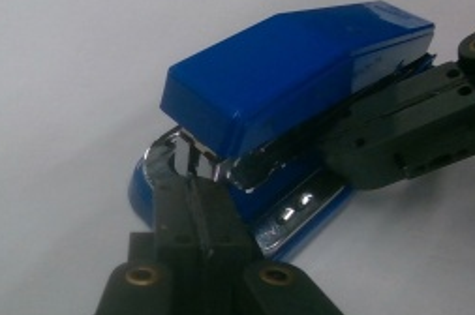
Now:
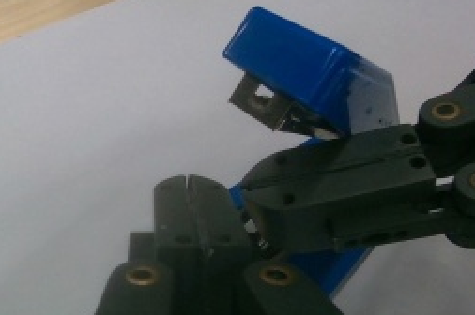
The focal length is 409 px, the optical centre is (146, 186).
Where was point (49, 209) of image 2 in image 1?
[54, 120]
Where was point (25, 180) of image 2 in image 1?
[28, 94]
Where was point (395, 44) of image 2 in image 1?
out of view
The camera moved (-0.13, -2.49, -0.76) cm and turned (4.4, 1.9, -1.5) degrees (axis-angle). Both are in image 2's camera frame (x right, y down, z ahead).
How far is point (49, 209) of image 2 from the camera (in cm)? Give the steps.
Match in image 1: (54, 120)
Lens distortion: small
With the camera's turn undone = (54, 120) rotated by (-4.4, -1.9, 1.5) degrees = (42, 149)
Parallax in y = 149 - 209 = -60 px
Pixels from centre = 149 - 186 = -37 px
Depth = (focal length * move down - pixels from centre * move ahead) / parallax = (409 * (-2.49) - (-37) * (-0.76)) / (-60) = (-1018.41 - 28.12) / (-60) = -1046.53 / (-60) = 17.4 cm
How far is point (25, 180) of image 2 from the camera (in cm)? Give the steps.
Match in image 1: (28, 94)
Lens distortion: small
With the camera's turn undone = (28, 94) rotated by (-4.4, -1.9, 1.5) degrees = (17, 123)
Parallax in y = 123 - 180 = -57 px
Pixels from centre = 123 - 186 = -63 px
Depth = (focal length * move down - pixels from centre * move ahead) / parallax = (409 * (-2.49) - (-63) * (-0.76)) / (-57) = (-1018.41 - 47.88) / (-57) = -1066.29 / (-57) = 18.7 cm
